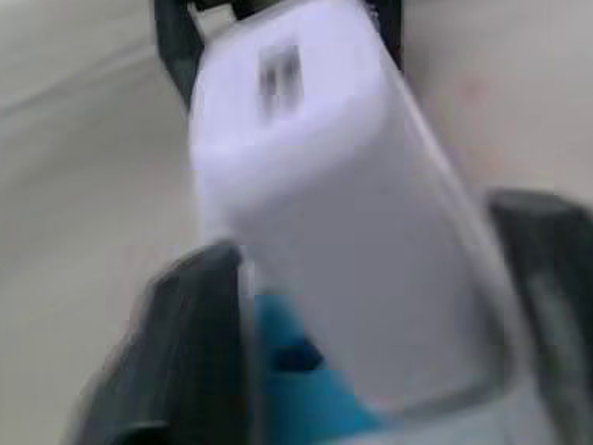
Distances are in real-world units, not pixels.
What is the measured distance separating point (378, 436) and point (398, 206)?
0.032m

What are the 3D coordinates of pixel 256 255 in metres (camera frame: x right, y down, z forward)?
(-0.005, 0.004, 0.072)

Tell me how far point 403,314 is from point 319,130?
0.024 m

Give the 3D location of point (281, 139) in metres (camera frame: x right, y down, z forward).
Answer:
(-0.002, -0.009, 0.069)

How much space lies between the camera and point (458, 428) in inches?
3.09

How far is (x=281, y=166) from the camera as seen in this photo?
0.069 m

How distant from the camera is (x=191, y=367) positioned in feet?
0.229

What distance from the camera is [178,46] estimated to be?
0.676 ft

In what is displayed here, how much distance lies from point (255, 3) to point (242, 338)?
0.181 metres

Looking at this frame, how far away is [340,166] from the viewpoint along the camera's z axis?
6.8cm

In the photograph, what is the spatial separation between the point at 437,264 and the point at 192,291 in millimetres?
31

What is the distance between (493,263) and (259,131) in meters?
0.033

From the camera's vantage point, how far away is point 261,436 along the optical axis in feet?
0.284

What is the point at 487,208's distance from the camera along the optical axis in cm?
8.4

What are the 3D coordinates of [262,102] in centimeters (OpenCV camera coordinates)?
(-0.4, -1.4, 7.4)

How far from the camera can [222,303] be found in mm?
78

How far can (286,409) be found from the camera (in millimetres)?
88
